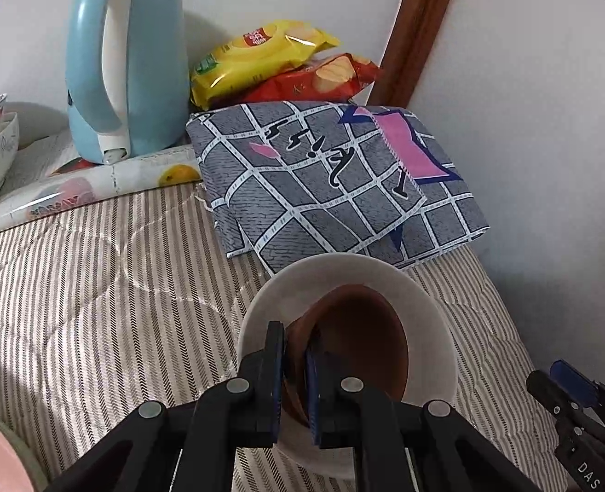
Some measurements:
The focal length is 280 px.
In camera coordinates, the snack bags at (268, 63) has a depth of 270 mm.
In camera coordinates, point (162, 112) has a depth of 231 mm.
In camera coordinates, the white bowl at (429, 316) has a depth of 156 mm.
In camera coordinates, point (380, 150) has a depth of 259 mm.
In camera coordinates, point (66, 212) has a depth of 199 mm.
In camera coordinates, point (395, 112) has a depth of 310 mm.
